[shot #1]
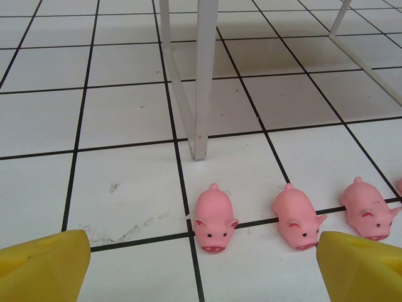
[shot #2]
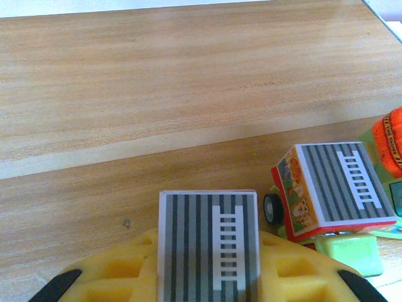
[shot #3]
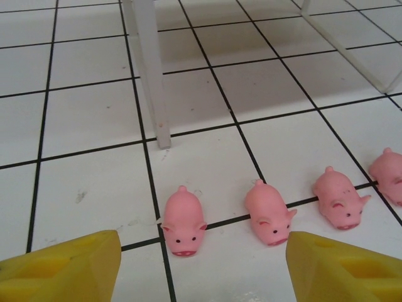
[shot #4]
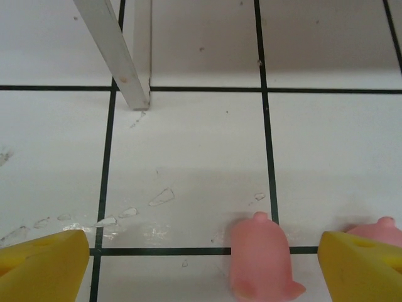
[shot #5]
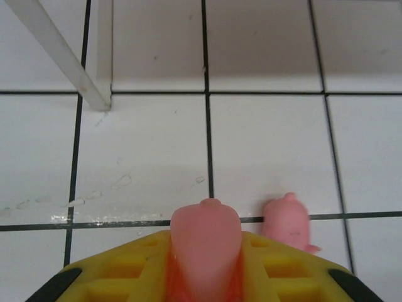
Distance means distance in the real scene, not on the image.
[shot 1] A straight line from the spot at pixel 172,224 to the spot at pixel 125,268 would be 0.05 metres long.
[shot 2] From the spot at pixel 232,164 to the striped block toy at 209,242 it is 0.06 metres.
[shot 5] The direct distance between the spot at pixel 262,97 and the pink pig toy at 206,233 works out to 0.15 metres.
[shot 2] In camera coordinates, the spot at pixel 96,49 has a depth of 0.15 metres.
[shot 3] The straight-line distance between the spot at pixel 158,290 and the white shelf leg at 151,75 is 0.15 metres.
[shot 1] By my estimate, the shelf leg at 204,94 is 0.19 metres from the camera.
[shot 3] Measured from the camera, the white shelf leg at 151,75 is 0.17 metres away.
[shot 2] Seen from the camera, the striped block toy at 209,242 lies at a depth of 0.06 metres.
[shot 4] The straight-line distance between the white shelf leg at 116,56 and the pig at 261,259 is 0.11 metres.
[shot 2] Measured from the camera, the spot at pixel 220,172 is 0.12 metres away.
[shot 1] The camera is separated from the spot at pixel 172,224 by 0.21 metres.
